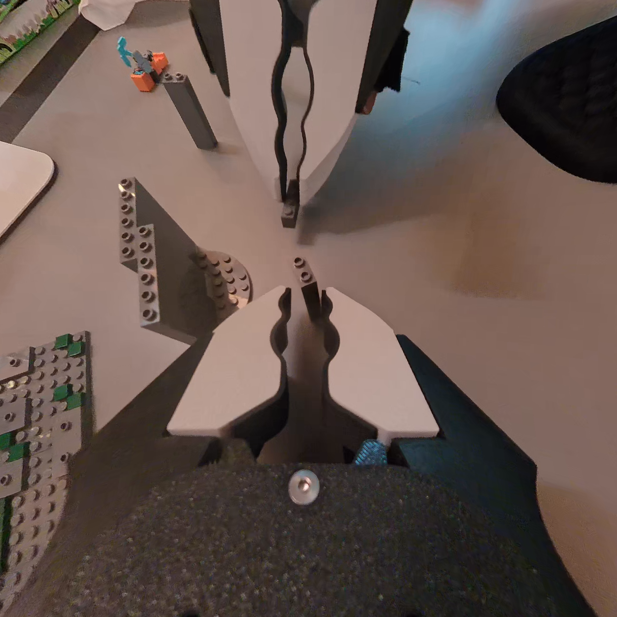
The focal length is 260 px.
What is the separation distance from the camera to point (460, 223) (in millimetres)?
172

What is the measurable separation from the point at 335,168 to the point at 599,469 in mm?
229

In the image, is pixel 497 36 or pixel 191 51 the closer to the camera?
pixel 497 36

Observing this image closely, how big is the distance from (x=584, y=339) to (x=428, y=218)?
0.359ft

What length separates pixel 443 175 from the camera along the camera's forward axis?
0.186 m

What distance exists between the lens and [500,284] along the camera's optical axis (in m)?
0.155

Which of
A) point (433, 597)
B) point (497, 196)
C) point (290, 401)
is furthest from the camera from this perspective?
point (497, 196)

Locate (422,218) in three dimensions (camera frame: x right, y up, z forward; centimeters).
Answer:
(7.8, 6.2, 17.6)

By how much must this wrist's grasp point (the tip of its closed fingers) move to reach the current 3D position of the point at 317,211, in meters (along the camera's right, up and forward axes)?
(0.008, 0.061, 0.043)

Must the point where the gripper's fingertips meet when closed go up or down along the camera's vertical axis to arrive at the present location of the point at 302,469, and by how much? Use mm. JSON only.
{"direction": "down", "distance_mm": 42}

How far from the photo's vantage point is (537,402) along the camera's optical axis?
0.435ft

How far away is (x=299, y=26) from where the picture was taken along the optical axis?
5.17 inches

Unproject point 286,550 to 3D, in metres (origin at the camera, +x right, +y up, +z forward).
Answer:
(-0.003, -0.039, 0.041)

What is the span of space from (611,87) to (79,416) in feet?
1.282

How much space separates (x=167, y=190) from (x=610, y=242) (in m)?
0.305

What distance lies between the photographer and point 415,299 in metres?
0.157

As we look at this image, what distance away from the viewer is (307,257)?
174 millimetres

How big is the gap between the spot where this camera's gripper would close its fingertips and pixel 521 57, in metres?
0.282

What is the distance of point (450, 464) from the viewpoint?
0.057m

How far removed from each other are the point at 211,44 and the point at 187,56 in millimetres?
222

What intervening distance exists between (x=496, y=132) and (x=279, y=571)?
0.899 feet

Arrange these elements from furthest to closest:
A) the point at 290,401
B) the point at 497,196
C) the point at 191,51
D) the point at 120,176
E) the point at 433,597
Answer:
the point at 191,51
the point at 120,176
the point at 497,196
the point at 290,401
the point at 433,597

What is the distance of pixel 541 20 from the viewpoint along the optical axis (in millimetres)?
233

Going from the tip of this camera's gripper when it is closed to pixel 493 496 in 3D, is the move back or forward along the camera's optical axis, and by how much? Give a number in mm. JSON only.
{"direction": "back", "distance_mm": 92}

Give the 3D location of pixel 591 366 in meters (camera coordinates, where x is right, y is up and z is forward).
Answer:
(0.148, -0.031, 0.136)

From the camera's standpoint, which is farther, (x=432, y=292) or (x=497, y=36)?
(x=497, y=36)

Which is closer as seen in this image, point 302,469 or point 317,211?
point 302,469
